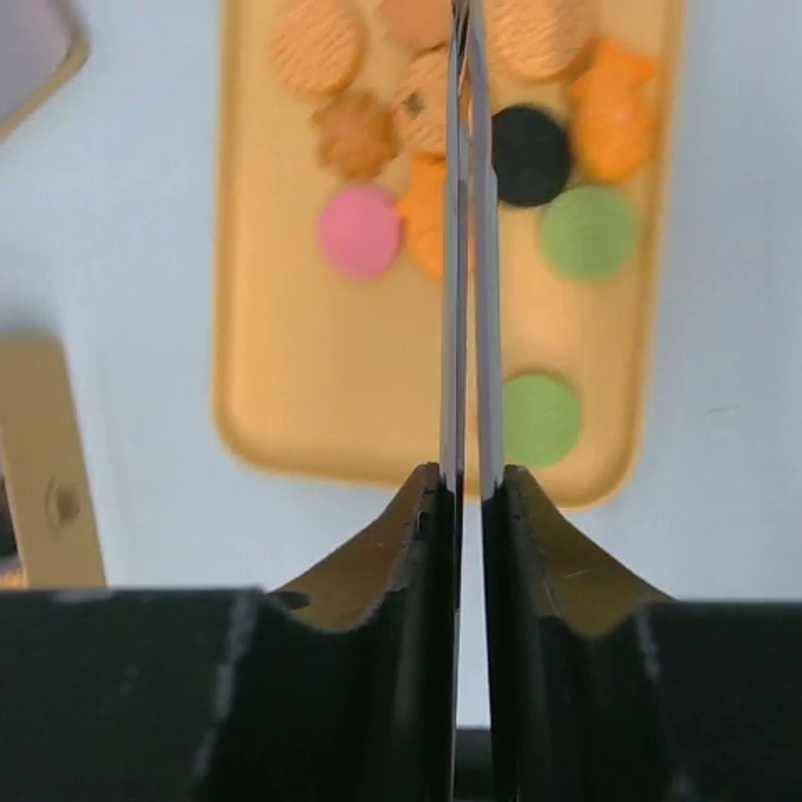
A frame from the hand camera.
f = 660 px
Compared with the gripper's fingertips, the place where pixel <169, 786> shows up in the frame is lower.
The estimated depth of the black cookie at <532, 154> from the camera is 0.295m.
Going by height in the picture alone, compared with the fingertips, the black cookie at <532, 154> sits higher.
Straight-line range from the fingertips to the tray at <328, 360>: 0.207m.
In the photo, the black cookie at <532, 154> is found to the right of the gripper.
